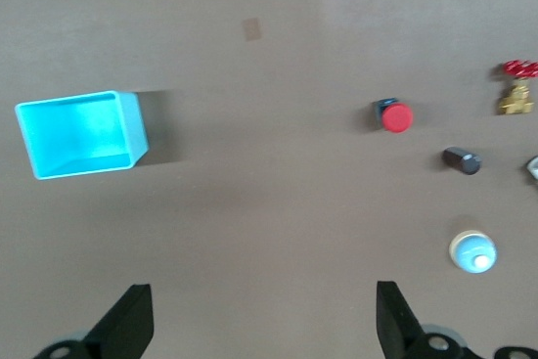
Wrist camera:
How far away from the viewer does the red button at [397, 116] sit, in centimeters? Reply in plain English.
The camera is separated from the red button at [397, 116] by 47.9 centimeters.

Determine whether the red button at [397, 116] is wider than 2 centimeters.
Yes

